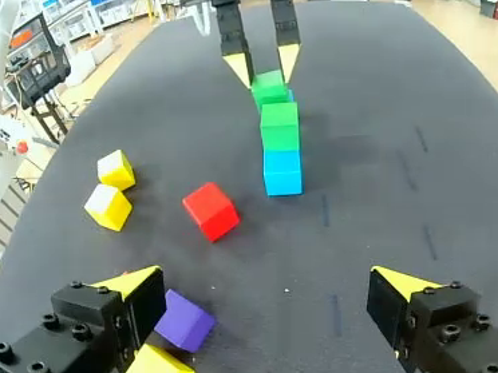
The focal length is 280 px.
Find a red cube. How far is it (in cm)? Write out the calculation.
Position in the image: (209, 207)
Edge pixels: (197, 190), (227, 231)
Apparent size = sqrt((227 - 197)^2 + (231 - 190)^2) = 51 px
True size: about 4.1 cm
Distance from the camera = focal length * true size / apparent size = 280 * 4.1 / 51 = 22.5 cm
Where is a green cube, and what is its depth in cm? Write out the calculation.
Position in the image: (281, 131)
Edge pixels: (280, 103), (280, 150)
Apparent size = 150 - 103 = 47 px
True size: about 4.0 cm
Distance from the camera = focal length * true size / apparent size = 280 * 4.0 / 47 = 23.8 cm
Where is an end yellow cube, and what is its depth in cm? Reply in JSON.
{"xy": [114, 167], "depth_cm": 25.1}
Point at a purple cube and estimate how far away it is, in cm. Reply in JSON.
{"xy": [185, 325], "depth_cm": 15.0}
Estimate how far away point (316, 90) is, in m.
0.350
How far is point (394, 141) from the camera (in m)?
0.276
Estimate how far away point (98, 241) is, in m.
0.232
